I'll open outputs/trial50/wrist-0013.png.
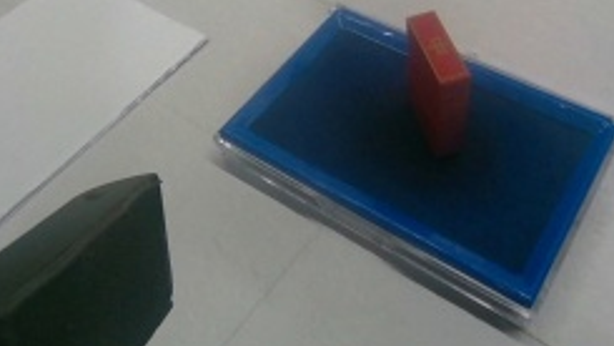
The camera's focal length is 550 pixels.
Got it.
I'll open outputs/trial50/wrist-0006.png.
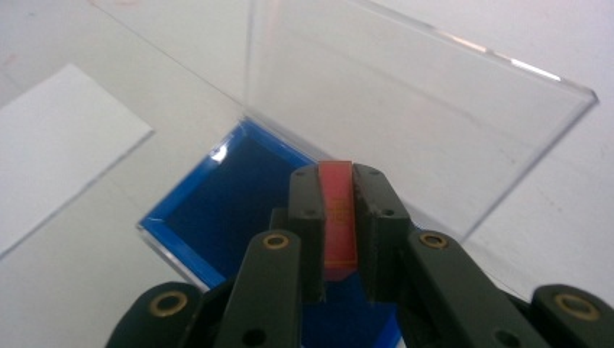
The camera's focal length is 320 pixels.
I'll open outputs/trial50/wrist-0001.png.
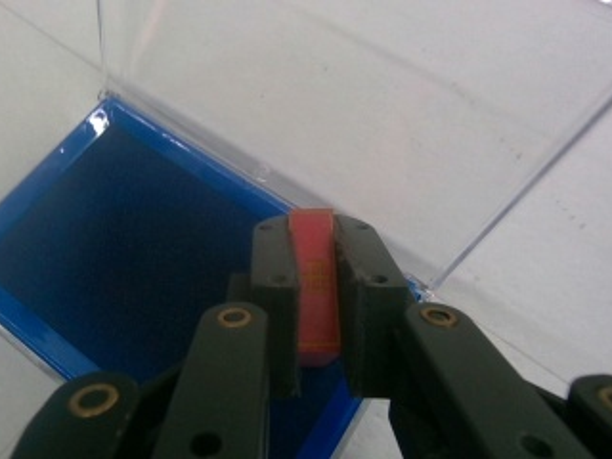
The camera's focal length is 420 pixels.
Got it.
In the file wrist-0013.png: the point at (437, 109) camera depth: 6.9 inches
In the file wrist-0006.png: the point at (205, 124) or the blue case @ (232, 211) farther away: the point at (205, 124)
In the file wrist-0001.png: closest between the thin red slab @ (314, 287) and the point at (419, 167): the thin red slab @ (314, 287)
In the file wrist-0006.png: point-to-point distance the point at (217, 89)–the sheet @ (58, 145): 4.4 inches
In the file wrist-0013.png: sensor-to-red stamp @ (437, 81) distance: 6.5 inches
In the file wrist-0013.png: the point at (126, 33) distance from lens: 11.2 inches
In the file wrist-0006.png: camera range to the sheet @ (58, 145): 8.2 inches
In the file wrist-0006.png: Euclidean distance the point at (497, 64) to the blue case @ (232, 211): 8.2 inches
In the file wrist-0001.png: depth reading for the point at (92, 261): 5.0 inches
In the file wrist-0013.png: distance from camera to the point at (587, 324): 6.8 inches
